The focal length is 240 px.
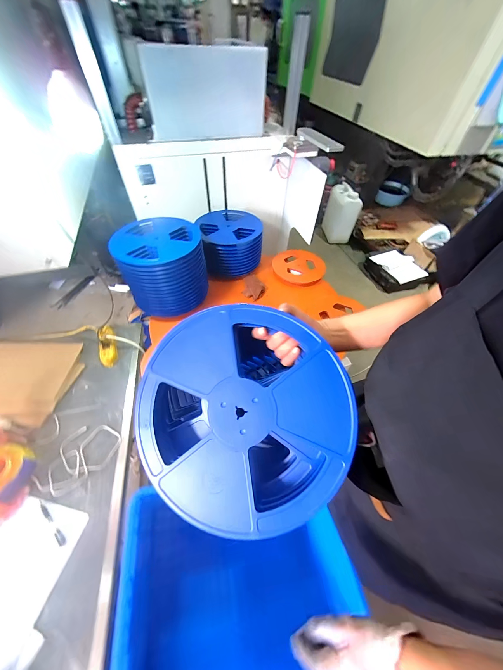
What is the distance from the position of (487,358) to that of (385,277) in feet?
6.209

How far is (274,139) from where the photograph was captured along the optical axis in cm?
107.4

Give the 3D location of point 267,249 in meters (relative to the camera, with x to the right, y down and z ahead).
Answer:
(0.100, -0.514, 1.444)

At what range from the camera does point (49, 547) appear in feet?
1.999

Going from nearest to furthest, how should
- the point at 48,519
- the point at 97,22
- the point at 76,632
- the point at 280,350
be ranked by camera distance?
the point at 280,350, the point at 76,632, the point at 48,519, the point at 97,22

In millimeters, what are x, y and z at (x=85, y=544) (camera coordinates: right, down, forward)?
(-428, 543, 619)

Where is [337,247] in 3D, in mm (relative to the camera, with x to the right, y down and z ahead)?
(797, -804, 2210)

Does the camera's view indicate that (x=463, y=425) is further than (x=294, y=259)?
No

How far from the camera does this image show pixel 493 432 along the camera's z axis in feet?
0.602

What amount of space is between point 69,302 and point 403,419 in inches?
81.27

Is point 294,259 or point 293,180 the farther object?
point 294,259

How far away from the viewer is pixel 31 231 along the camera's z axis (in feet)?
2.279

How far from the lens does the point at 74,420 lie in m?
0.810

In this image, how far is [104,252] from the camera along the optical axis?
1.696 meters

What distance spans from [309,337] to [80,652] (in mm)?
858

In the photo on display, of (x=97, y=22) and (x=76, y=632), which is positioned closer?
(x=76, y=632)

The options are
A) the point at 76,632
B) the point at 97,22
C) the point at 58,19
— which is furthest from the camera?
the point at 97,22

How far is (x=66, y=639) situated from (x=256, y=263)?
50.90 inches

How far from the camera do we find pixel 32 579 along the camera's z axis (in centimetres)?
57.5

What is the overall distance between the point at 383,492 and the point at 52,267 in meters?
1.006

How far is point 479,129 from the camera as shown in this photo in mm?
1435

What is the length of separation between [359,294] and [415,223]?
1.002 meters

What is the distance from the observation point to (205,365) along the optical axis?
37.7cm
